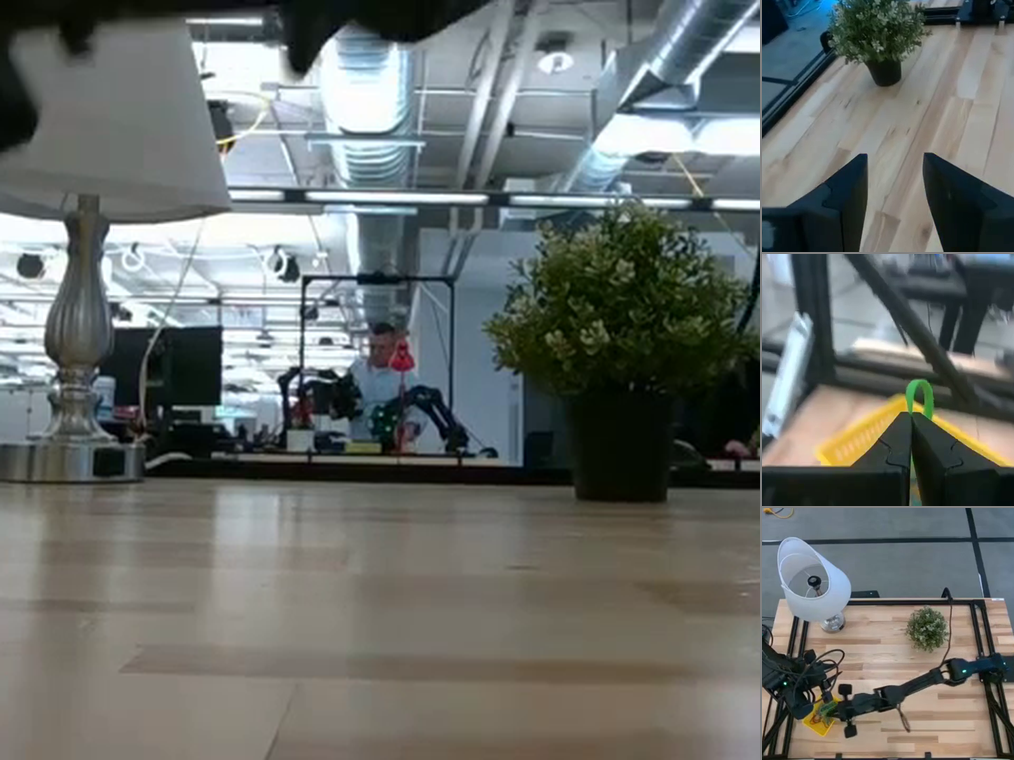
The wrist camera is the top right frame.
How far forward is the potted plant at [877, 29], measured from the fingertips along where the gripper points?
34.2 centimetres.
